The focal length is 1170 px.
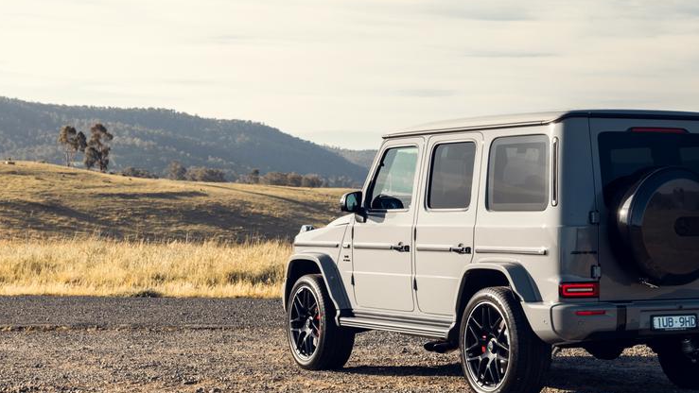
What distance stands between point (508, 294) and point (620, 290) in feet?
2.65

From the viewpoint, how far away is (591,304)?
8163 mm

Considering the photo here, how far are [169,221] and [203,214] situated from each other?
402cm

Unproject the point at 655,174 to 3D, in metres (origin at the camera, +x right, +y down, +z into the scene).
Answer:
(2.15, -0.15, 8.12)

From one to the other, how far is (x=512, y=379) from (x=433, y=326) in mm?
1157

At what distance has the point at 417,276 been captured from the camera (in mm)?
9573

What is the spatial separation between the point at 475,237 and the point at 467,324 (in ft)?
2.17

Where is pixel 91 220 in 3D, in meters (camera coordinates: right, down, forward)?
(-14.64, 1.35, 68.09)

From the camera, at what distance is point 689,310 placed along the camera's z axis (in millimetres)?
8431

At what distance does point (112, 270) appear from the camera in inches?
1000

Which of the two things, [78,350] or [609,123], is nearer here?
[609,123]

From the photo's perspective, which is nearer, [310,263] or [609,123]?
[609,123]

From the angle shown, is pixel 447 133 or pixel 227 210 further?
pixel 227 210

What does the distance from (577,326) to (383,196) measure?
265 cm

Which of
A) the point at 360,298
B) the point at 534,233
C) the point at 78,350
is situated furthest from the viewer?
the point at 78,350

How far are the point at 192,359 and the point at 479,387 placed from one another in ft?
12.6

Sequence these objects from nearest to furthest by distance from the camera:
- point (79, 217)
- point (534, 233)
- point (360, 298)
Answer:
point (534, 233) < point (360, 298) < point (79, 217)

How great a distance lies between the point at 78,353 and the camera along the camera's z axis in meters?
12.4

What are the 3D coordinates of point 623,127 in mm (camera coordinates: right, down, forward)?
(2016, -509, 8504)

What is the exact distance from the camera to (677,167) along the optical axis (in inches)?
321

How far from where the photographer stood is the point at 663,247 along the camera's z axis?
813 cm

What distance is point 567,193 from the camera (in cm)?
822

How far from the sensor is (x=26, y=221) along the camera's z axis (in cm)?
6430
